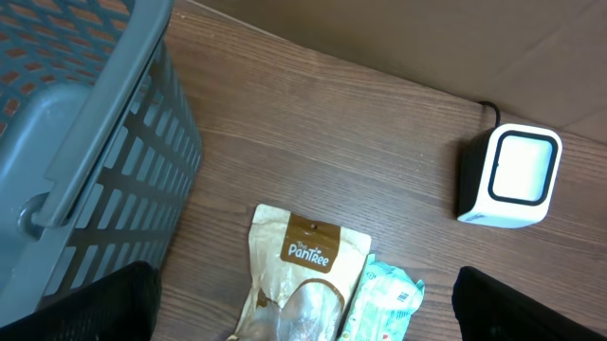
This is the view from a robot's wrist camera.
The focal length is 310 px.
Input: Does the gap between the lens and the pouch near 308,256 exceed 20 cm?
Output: Yes
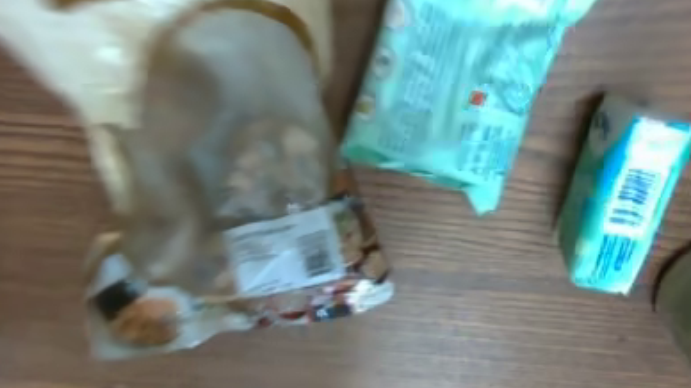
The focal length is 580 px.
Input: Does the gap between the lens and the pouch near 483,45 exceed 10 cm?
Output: Yes
